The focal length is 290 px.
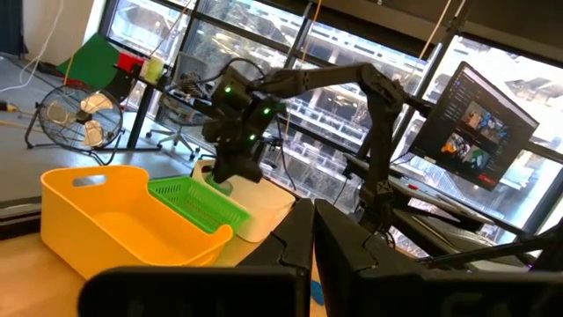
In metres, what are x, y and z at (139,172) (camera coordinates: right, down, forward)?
(-0.217, 0.016, 0.426)

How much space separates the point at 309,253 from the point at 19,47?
5.025 m

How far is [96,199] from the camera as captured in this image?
0.390 metres

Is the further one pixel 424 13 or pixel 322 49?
pixel 322 49

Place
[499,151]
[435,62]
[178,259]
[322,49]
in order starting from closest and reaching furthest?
1. [178,259]
2. [499,151]
3. [435,62]
4. [322,49]

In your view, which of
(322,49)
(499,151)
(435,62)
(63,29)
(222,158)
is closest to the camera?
(222,158)

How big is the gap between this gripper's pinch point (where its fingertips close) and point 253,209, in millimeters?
408

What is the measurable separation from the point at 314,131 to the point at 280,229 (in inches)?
138.86

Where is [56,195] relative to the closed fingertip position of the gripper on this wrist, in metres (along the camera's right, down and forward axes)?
(-0.246, 0.017, 0.182)

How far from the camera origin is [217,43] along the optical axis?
149.97 inches

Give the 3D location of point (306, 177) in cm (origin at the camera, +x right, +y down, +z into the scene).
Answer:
(28.4, 20.2, 362.3)

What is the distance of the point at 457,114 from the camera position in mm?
1074

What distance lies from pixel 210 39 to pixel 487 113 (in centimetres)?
356.4

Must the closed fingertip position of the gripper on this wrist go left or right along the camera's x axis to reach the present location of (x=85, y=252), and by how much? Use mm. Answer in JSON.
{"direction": "left", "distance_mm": 214}

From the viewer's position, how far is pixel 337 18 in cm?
338.9

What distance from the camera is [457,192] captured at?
10.022 feet

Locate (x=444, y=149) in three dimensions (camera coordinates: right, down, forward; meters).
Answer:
(0.637, -0.048, 1.124)

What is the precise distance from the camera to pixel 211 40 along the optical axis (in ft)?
12.564

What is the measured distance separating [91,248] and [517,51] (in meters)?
3.792

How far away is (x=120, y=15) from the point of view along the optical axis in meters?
4.102

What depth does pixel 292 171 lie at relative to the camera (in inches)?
144.31

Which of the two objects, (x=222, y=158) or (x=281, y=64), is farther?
(x=281, y=64)

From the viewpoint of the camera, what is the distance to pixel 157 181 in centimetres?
47.1

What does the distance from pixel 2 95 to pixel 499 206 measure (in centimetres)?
511.3

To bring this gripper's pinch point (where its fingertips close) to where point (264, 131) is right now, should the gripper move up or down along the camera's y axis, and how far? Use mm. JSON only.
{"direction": "up", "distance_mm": 80}

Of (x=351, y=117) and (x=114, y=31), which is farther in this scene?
(x=114, y=31)

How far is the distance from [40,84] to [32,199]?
100.52 inches
